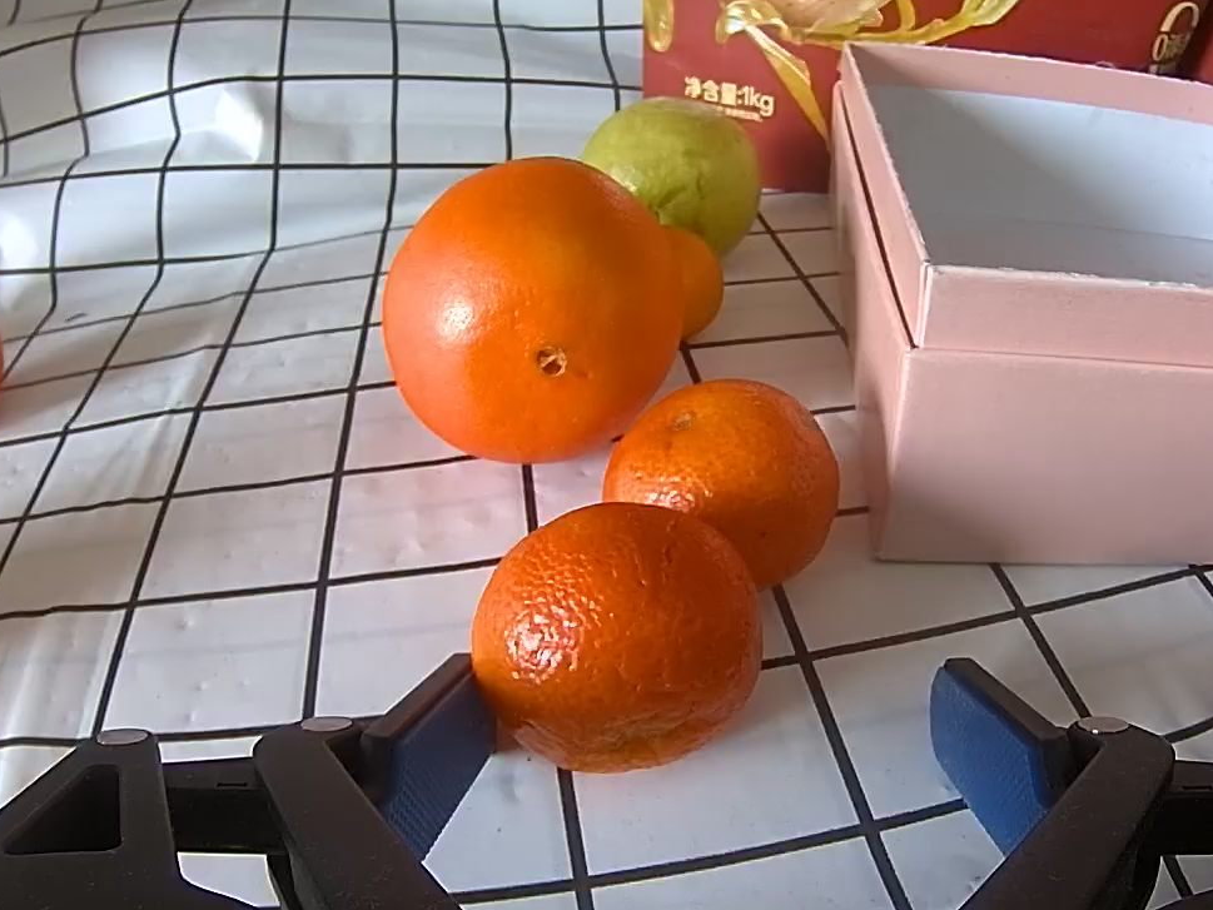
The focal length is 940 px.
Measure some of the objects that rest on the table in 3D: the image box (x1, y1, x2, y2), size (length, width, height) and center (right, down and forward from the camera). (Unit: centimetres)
large orange fruit: [471, 503, 761, 771], [4.1, 2.4, 4.4], [0.2, 3.4, 14.1] cm

